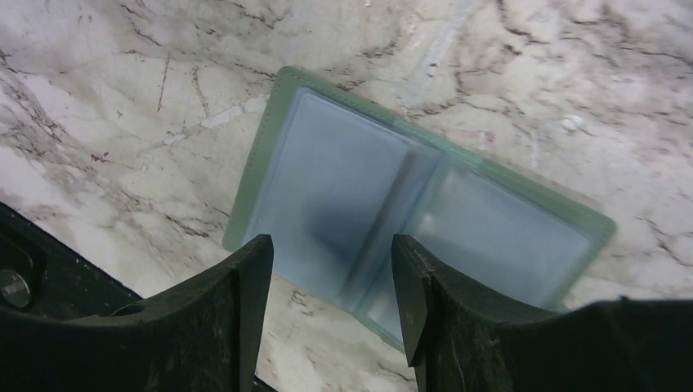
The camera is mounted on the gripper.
The sage-green card holder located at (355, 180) - right of the hand or not?
1: No
2: Yes
2: Yes

What is the projected distance from the fingertips to the sage-green card holder along the approach direction?
1: 12 millimetres
2: 36 millimetres
3: 25 millimetres
4: 17 millimetres
2: 36 millimetres

